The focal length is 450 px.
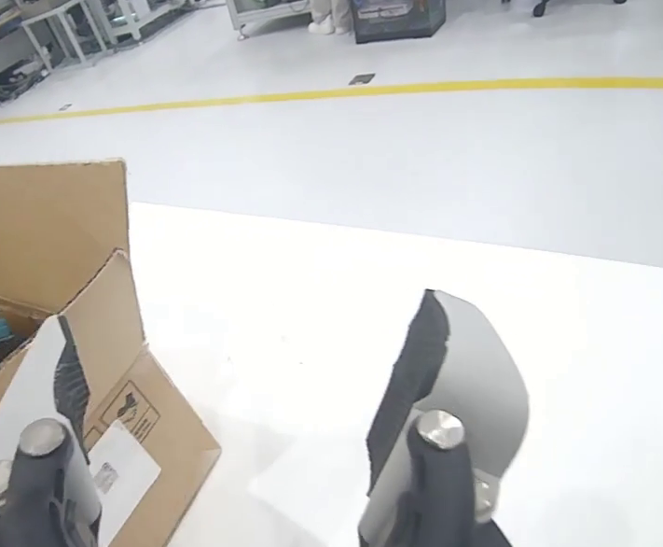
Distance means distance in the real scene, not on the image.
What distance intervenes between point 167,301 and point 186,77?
3205 mm

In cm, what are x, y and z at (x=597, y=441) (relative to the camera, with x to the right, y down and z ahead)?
(19.6, 12.5, 35.4)

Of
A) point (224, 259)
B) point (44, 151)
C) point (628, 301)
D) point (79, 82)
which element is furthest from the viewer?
point (79, 82)

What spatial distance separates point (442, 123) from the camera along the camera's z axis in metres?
2.183

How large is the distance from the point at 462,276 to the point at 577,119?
1.843 metres

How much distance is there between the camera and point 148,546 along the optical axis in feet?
1.038

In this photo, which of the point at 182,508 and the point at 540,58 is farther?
the point at 540,58

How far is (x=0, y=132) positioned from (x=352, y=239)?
13.036 feet

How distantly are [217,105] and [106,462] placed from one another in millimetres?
2844

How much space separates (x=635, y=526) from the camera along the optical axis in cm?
30.8

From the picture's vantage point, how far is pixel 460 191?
1.796 m

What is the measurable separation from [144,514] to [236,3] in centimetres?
392.5

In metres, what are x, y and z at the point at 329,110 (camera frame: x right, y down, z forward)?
(-0.030, -0.858, 2.477)

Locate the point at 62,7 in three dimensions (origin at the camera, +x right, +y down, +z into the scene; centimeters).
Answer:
(-258.6, -261.7, 407.5)

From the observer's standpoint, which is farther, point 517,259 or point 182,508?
point 517,259

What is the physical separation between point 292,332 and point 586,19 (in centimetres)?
293.2

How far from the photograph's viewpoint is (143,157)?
2438 millimetres

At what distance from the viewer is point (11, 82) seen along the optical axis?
4123mm

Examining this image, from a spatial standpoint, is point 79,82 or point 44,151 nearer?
point 44,151

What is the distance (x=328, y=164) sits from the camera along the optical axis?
2083 mm

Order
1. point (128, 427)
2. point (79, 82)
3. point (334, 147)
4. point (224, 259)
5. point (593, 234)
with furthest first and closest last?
point (79, 82)
point (334, 147)
point (593, 234)
point (224, 259)
point (128, 427)

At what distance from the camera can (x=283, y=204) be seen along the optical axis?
1.891 m

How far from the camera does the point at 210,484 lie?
0.372m
